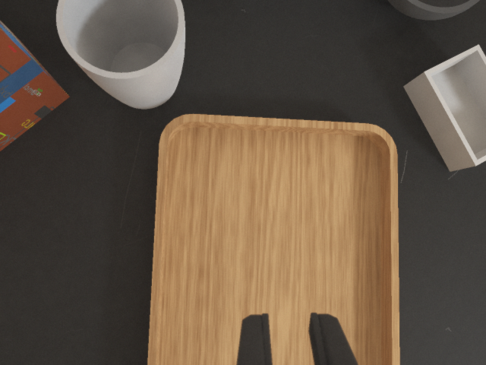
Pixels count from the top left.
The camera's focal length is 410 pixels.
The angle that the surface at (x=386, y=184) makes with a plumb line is 1°.
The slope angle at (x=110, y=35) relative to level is 82°.
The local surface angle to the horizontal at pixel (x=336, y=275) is 0°.
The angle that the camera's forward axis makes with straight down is 8°.
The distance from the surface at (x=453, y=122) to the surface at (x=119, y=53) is 232 millimetres.
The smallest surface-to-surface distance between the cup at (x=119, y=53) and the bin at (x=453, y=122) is 161 millimetres.
